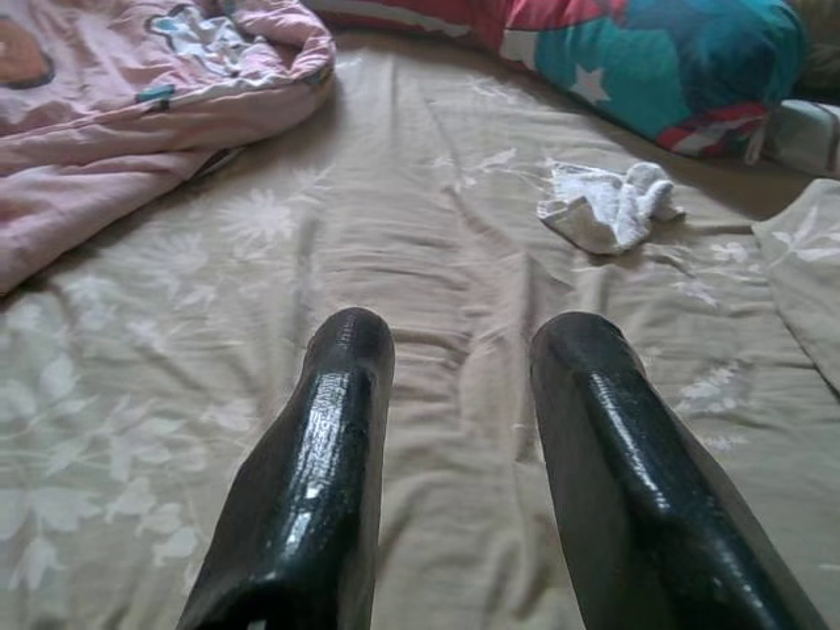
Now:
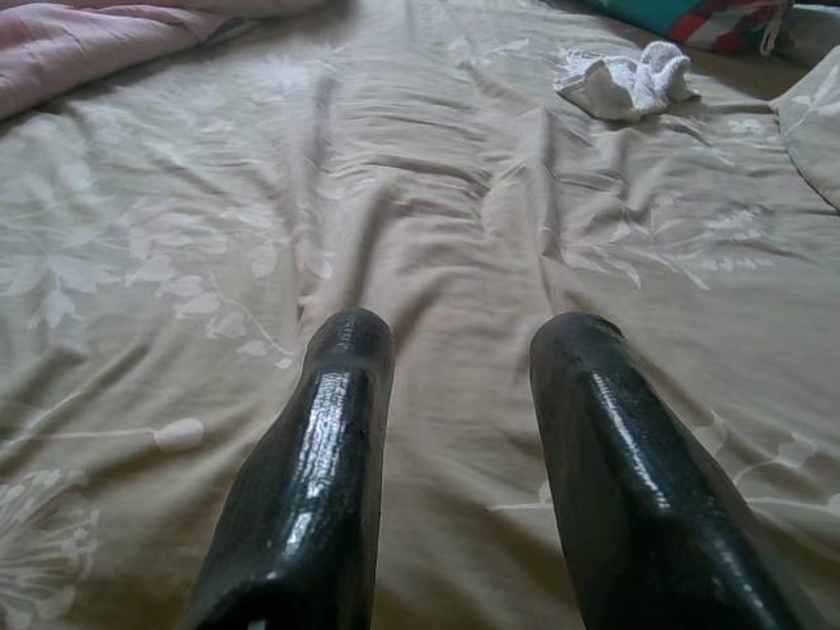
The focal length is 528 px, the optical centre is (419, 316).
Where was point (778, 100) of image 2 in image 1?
[761, 227]
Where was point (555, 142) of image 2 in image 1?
[535, 295]
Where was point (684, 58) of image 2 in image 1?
[667, 182]
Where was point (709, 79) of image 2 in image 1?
[694, 191]
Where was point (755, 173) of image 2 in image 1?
[736, 314]
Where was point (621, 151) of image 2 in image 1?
[602, 296]
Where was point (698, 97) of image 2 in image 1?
[683, 216]
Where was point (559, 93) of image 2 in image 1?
[543, 222]
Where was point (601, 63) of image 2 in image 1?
[584, 199]
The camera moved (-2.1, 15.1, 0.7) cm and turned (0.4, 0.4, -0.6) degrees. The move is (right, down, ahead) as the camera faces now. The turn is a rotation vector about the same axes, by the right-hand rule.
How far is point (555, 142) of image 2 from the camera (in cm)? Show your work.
In image 1: (535, 295)
Lens distortion: small
Corrected for the turn = (535, 295) rotated by (-0.4, -0.4, 0.6) degrees = (531, 300)
Shift in y = 300 - 142 = 158 px
Pixels from centre = 300 - 316 = -16 px
Depth = (focal length · move down - pixels from centre · move ahead) / shift = (528 · 15.1 - (-16) · 0.7) / 158 = (7972.8 - (-11.2)) / 158 = 7984 / 158 = 50.5 cm
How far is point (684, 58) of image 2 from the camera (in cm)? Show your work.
In image 1: (667, 182)
Lens distortion: small
Corrected for the turn = (667, 182) rotated by (-0.4, -0.4, 0.6) degrees = (663, 189)
Shift in y = 189 - 58 = 131 px
Pixels from centre = 189 - 316 = -127 px
Depth = (focal length · move down - pixels from centre · move ahead) / shift = (528 · 15.1 - (-127) · 0.7) / 131 = (7972.8 - (-88.9)) / 131 = 8061.7 / 131 = 61.5 cm
